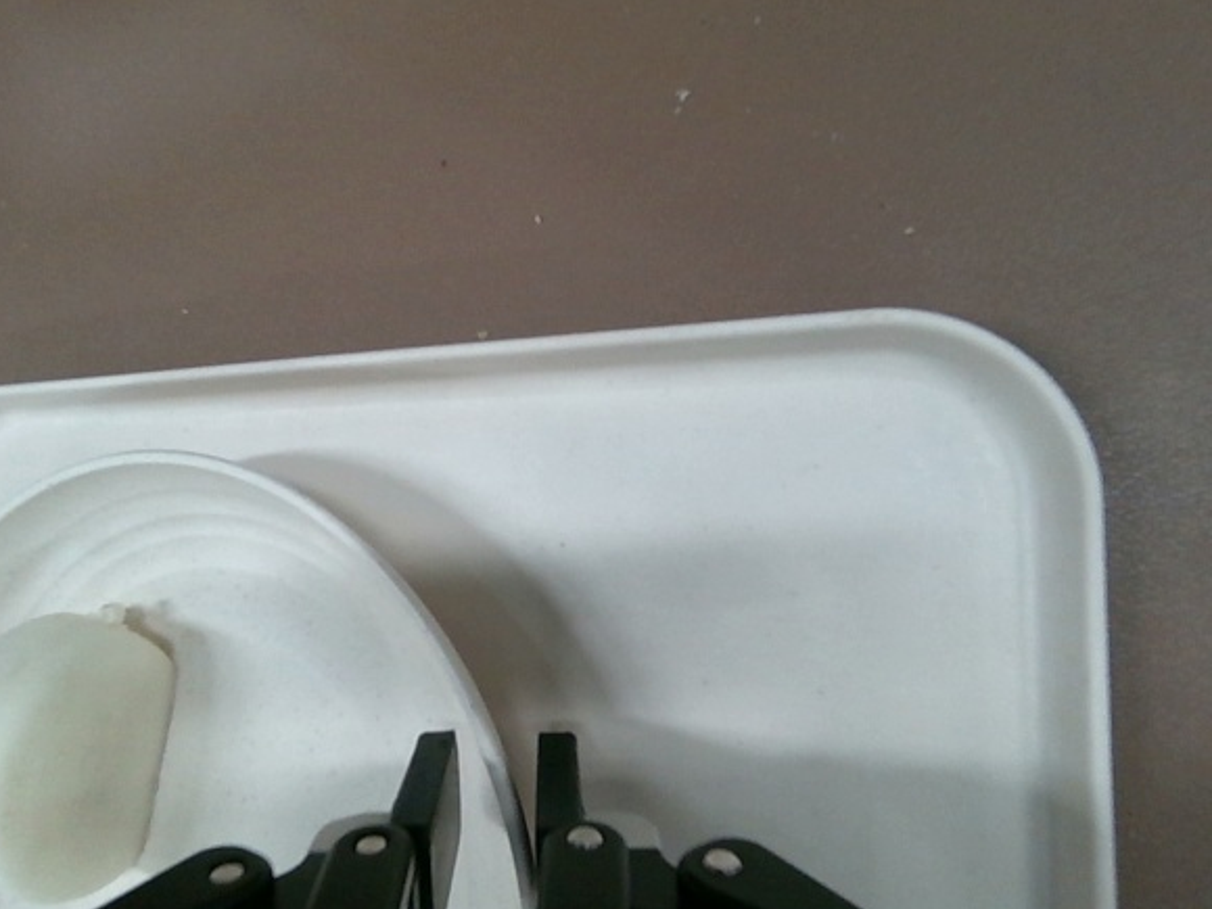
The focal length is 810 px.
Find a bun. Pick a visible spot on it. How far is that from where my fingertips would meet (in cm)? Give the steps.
Where the fingertips would meet: at (495, 778), depth ≈ 16.4 cm
Bun: at (42, 757), depth ≈ 15.9 cm
Forward = object depth − fingertip depth = 15.9 − 16.4 = -0.5 cm
Right of the fingertips ≈ -8.9 cm
Down from the fingertips ≈ -0.6 cm
Total distance = √(forward² + right² + down²) = √((-0.5)² + (-8.9)² + (-0.6)²) = 8.9 cm
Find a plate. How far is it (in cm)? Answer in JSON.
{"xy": [272, 607], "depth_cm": 18.5}
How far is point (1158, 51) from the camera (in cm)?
14.3
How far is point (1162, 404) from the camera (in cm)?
13.9
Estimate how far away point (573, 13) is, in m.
0.186
